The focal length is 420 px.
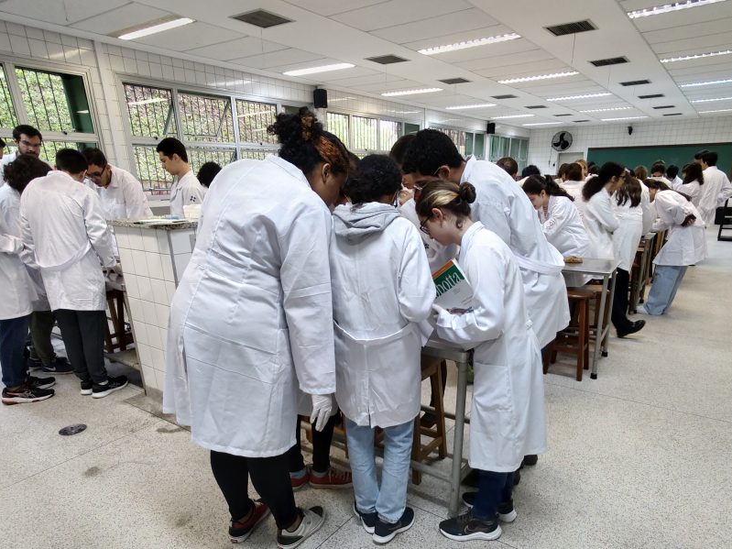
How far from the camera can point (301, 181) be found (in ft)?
3.94

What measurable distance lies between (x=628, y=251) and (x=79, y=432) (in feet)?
13.3

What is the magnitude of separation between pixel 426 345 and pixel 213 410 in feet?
2.38

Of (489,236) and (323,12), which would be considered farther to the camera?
(323,12)

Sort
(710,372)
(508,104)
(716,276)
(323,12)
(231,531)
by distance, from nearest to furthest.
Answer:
(231,531), (710,372), (323,12), (716,276), (508,104)

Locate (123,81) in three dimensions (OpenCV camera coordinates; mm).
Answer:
(-3009, -2418, 5426)

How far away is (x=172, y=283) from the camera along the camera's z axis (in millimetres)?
2202

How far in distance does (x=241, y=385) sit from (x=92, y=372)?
2011mm

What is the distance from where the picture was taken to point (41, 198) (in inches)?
96.2

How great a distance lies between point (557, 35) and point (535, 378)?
4.93 metres

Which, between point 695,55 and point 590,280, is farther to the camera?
point 695,55

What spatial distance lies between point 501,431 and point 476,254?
594 mm

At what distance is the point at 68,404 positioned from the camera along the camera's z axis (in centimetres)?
267

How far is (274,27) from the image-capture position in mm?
4660

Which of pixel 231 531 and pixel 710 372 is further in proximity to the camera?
pixel 710 372

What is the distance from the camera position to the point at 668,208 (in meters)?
3.62

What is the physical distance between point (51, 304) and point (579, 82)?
821 cm

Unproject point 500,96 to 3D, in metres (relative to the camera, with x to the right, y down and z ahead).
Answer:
(2.92, -3.83, 8.76)

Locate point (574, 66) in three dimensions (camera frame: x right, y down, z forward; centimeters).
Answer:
(322, -319, 616)

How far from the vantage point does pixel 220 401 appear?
128 cm

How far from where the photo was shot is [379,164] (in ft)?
4.17

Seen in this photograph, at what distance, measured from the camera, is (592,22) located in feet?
14.2

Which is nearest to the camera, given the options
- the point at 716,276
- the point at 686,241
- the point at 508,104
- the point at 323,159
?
the point at 323,159
